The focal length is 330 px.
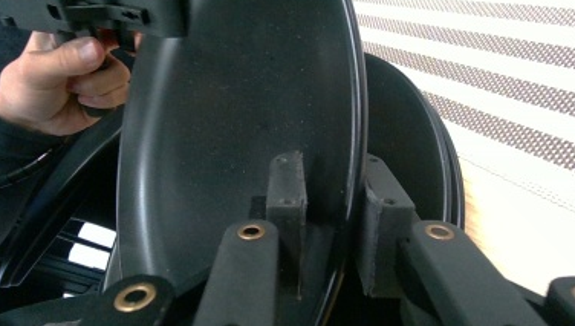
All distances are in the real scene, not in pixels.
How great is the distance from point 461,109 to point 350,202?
0.384 feet

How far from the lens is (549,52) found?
15.4 centimetres

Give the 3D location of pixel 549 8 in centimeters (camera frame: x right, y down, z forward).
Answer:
(13.5, -7.9, 16.6)

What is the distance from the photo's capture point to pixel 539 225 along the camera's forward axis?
12.3 cm

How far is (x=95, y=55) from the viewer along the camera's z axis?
221mm

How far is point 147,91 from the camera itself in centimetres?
22.8

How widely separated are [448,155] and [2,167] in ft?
1.144

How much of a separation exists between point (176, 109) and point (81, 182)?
0.262 metres

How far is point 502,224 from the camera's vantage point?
13.1cm

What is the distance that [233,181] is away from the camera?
172mm

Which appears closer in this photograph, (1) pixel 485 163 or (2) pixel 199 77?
(1) pixel 485 163

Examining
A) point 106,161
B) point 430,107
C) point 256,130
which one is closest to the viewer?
point 430,107

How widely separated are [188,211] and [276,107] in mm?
88

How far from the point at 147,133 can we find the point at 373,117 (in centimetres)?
15.4

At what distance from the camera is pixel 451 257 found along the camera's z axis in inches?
2.37

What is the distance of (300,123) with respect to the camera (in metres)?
0.121

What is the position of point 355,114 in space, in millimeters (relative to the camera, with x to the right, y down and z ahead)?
(17, -12, 84)

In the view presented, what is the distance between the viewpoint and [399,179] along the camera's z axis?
0.413 ft

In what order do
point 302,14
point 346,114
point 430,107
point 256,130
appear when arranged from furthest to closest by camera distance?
1. point 256,130
2. point 430,107
3. point 302,14
4. point 346,114

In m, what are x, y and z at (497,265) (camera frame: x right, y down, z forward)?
(0.080, 0.039, 0.125)

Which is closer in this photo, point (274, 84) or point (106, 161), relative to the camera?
point (274, 84)

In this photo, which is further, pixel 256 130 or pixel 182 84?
pixel 182 84

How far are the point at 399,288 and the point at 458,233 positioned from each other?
19mm
